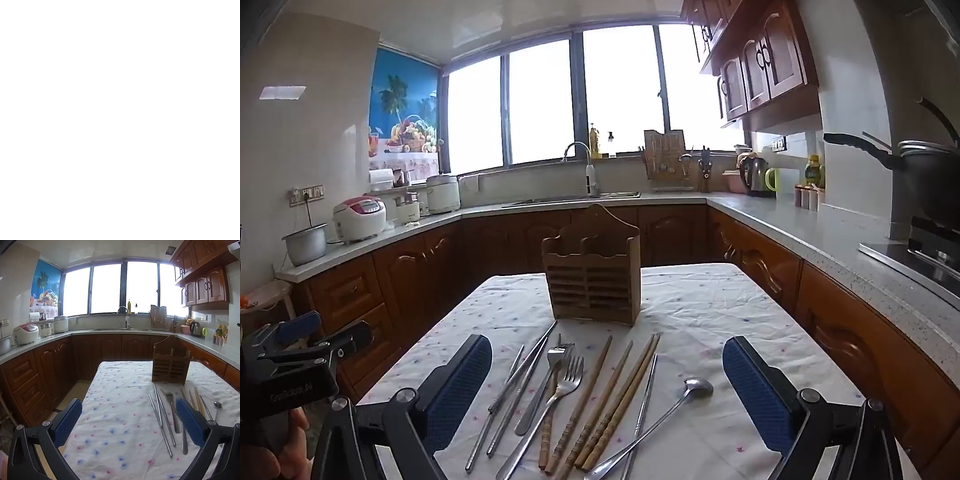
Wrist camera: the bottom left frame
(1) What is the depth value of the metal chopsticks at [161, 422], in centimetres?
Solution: 23.8 centimetres
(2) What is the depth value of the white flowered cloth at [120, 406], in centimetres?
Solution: 30.8 centimetres
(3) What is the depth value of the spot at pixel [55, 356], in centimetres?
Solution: 115.1 centimetres
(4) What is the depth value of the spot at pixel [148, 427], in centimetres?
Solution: 22.8 centimetres
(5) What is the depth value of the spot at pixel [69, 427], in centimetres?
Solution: 7.4 centimetres
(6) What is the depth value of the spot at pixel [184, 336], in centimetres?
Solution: 120.9 centimetres
